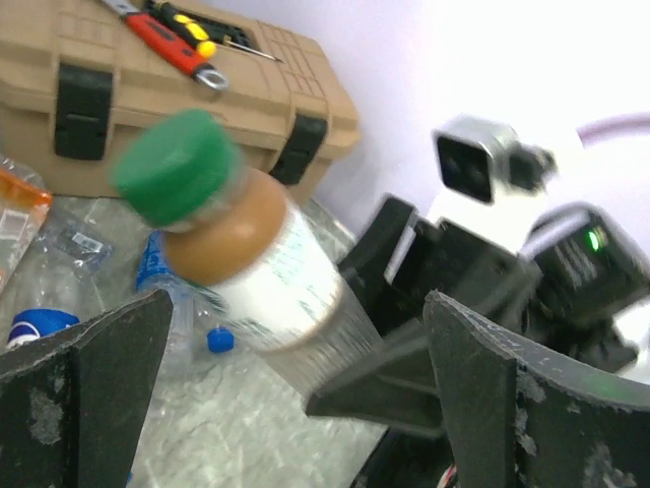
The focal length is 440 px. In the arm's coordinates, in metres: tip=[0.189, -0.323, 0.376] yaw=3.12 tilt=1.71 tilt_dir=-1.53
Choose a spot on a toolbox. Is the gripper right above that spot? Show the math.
Toolbox: at (82, 86)
Spot straight below the gripper: (266, 340)
Error right in the picture ≈ -0.177 m
Error up in the picture ≈ 0.324 m
Picture right, in the arm's axes = (cos(yaw), sin(yaw)) = (cos(3.12), sin(3.12)) = (-1.000, 0.022)
Picture up, in the arm's axes = (-sin(yaw), cos(yaw)) = (-0.022, -1.000)
Move = error right · picture right + error up · picture up = -0.177 · (-1.000, 0.022) + 0.324 · (-0.022, -1.000) = (0.170, -0.328) m
Goal = tip + move = (0.189, -0.323) + (0.170, -0.328) = (0.359, -0.651) m
Distance to move = √(0.170² + (-0.328)²) = 0.369 m
Lined up (within 0.02 m)? 0.369 ≥ 0.02, so no
